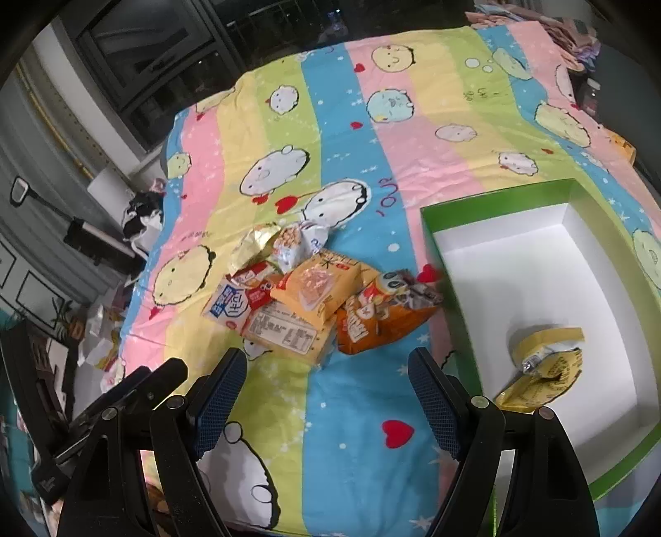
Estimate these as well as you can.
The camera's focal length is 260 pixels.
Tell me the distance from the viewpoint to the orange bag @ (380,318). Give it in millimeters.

~204 millimeters

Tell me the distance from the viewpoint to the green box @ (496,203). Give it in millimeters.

~199 millimeters

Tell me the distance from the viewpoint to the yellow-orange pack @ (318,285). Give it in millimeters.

~245 millimeters

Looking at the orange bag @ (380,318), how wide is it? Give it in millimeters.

~55 millimeters

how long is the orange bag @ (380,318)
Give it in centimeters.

~8.9 centimeters

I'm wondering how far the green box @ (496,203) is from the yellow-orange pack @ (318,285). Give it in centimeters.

~19.5 centimeters

